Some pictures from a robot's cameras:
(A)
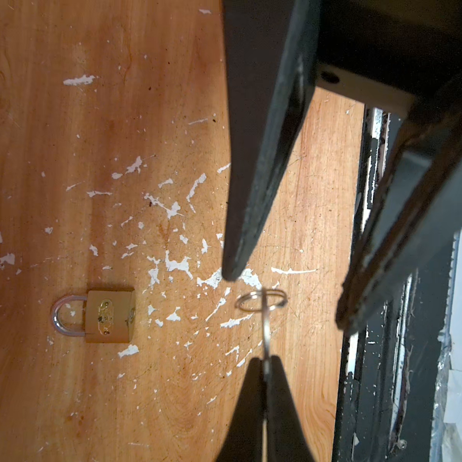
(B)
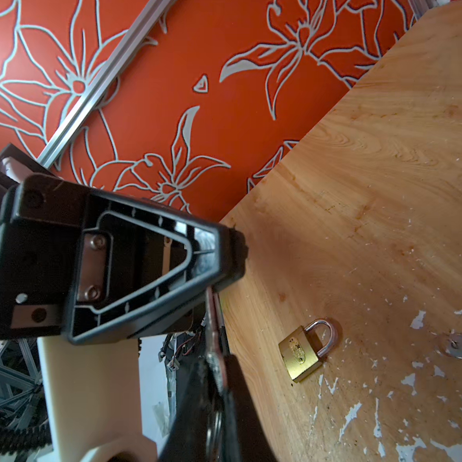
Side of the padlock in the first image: left.
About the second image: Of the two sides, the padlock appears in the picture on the right.
